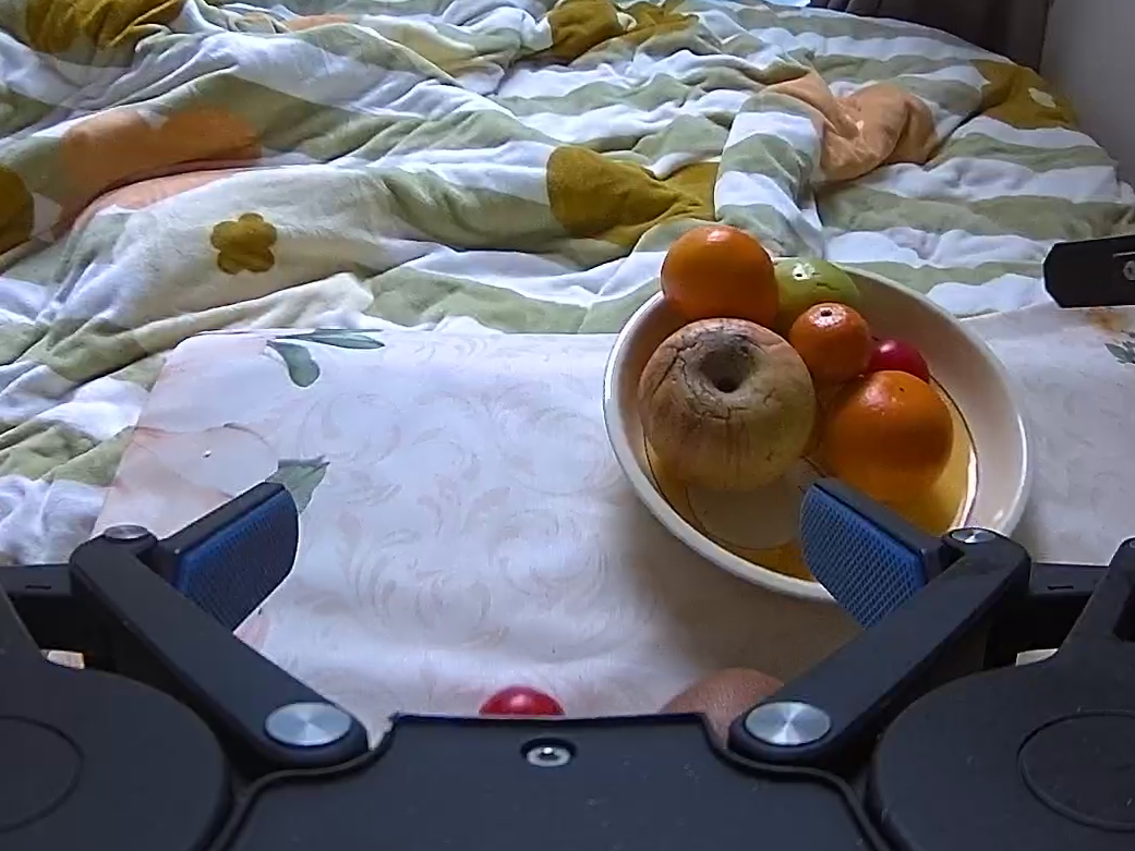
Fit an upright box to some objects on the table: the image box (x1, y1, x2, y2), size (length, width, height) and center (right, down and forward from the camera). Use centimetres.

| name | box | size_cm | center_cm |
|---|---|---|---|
| brown round fruit | [639, 318, 817, 490] | [6.6, 5.3, 6.7] | [6.1, 0.5, 32.5] |

